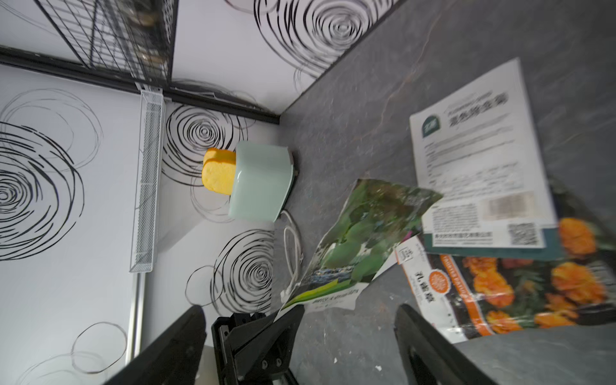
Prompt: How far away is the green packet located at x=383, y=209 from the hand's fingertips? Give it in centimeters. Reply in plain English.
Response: The fingertips are 11.6 cm from the green packet located at x=383, y=209.

